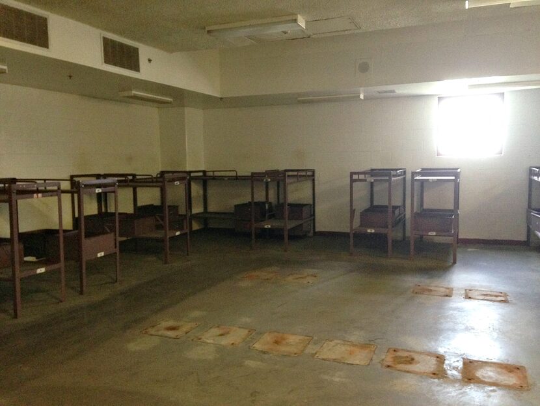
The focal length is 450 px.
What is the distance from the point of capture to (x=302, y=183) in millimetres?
8633

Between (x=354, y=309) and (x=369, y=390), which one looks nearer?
(x=369, y=390)

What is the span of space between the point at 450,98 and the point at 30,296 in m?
6.91

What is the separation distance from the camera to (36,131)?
6.46 metres

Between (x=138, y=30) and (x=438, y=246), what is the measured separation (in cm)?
553

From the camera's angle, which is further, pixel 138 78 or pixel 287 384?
pixel 138 78

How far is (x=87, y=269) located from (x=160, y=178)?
1.64 metres

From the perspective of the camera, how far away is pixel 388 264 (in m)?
6.16

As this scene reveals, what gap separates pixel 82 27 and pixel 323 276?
3999 mm

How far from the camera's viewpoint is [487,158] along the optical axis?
7.43 metres

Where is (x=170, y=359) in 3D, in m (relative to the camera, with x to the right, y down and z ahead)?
(-0.74, 1.16, 3.34)

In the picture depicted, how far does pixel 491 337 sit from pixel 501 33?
4.54 m

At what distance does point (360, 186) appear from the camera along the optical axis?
8.23 metres

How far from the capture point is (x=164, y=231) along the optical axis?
20.7 ft

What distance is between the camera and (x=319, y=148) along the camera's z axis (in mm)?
8469

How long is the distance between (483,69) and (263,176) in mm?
3580

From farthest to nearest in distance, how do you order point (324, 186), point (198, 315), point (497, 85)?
point (324, 186)
point (497, 85)
point (198, 315)

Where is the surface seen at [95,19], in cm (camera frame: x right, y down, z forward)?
(-188, -197, 484)

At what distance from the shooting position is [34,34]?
4.46m

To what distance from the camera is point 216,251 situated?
7.18 m

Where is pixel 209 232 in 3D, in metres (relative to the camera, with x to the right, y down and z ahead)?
(-1.22, 0.60, 9.00)

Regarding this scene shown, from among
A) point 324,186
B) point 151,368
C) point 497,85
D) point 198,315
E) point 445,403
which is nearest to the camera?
point 445,403

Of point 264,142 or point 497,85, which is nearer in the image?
point 497,85
